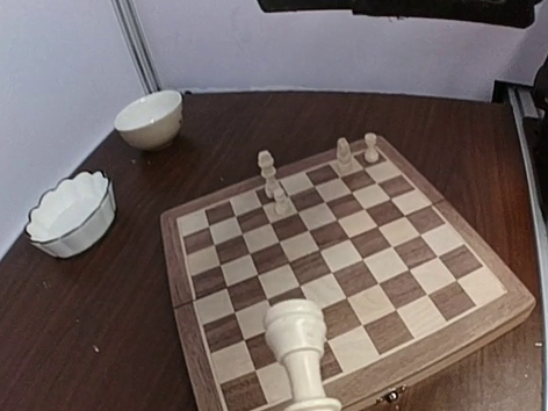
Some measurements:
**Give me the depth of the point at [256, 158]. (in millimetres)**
around 535 millimetres

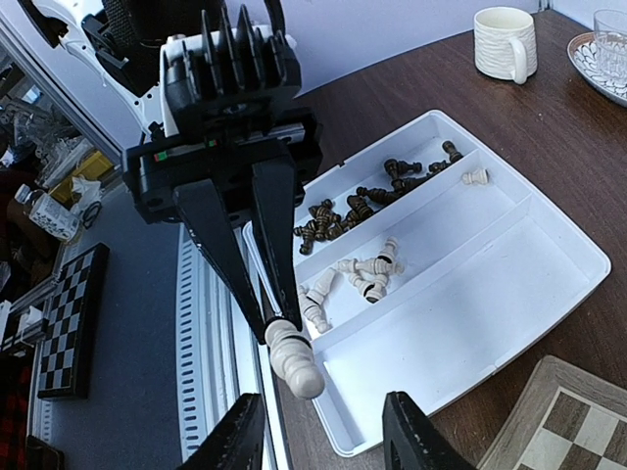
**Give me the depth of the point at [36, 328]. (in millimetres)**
around 476 millimetres

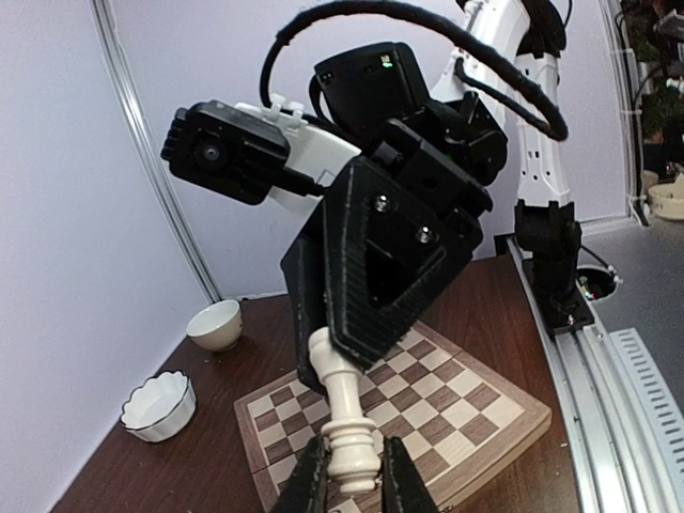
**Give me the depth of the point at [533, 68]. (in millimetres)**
around 342 millimetres

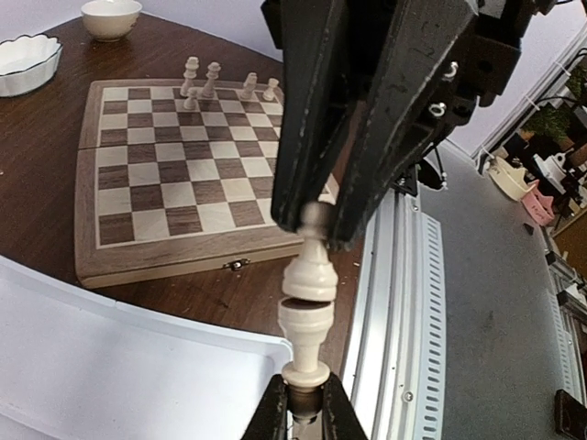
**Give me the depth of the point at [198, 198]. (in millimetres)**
around 279 millimetres

